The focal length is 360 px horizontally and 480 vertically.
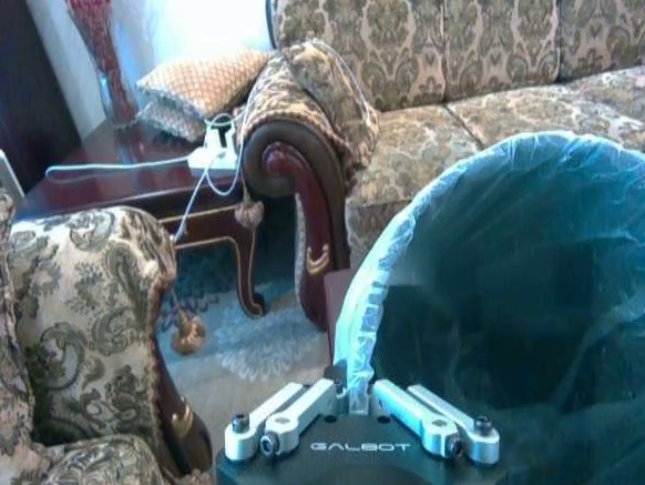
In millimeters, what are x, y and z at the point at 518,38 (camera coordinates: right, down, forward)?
(868, -678, 1586)

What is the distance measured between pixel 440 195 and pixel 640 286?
147 millimetres

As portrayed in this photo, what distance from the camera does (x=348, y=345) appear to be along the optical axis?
6.60 inches

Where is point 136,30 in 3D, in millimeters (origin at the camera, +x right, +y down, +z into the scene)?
(-911, -778, 1794)

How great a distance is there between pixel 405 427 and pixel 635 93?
1.849 m

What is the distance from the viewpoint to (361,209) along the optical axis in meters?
1.189

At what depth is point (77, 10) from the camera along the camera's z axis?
1.580m

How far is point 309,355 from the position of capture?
1340 millimetres

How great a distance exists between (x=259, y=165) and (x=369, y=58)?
28.28 inches

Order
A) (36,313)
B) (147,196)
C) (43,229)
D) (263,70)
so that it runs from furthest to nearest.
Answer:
(263,70) > (147,196) > (43,229) > (36,313)

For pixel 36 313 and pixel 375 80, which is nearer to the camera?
pixel 36 313

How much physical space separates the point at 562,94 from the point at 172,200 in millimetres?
1589

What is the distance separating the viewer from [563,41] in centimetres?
160.2

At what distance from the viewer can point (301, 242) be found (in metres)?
1.289

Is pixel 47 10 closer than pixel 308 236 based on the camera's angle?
No

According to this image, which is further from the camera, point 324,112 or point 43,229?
point 324,112

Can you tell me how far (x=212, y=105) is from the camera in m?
1.379

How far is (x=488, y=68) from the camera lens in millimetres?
1608

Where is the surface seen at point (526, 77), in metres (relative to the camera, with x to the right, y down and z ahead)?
(0.928, -0.562, 1.619)

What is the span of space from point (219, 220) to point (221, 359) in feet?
1.345

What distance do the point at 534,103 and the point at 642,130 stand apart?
363 millimetres

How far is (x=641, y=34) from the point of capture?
5.150 feet

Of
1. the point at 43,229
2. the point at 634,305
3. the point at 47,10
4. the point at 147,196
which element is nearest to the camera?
the point at 634,305
